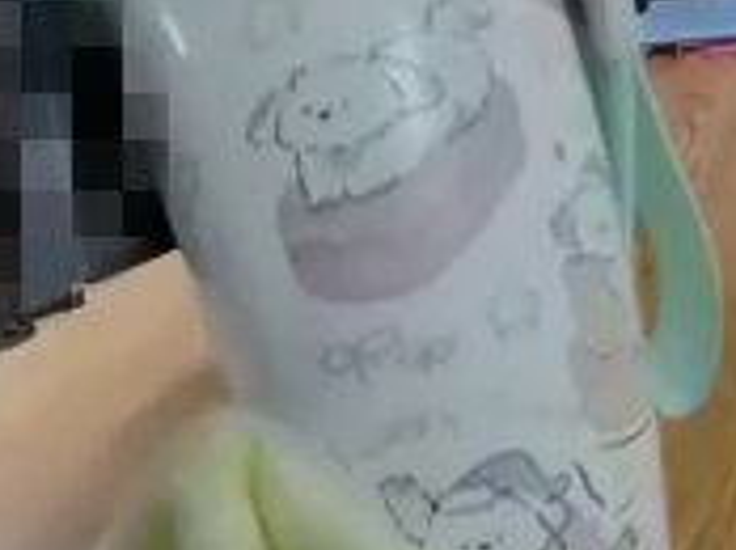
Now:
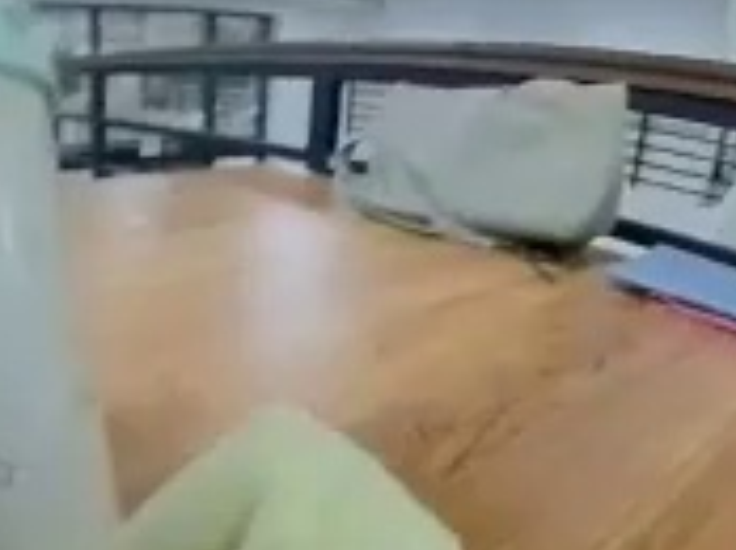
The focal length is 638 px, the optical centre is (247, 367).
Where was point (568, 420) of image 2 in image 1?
[714, 182]
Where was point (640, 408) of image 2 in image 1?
out of view
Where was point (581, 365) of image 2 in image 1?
[678, 134]
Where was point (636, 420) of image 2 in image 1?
out of view
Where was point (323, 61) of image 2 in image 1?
out of view
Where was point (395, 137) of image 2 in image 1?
out of view
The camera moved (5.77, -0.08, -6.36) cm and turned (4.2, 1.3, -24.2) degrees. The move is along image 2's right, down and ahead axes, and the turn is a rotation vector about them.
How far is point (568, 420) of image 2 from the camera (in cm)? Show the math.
Same point in image 1: (714, 182)
Lens distortion: too large to triangulate
Depth: about 34.7 cm
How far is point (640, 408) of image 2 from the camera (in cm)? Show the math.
Same point in image 1: out of view, so can't triangulate
Depth: about 36.2 cm
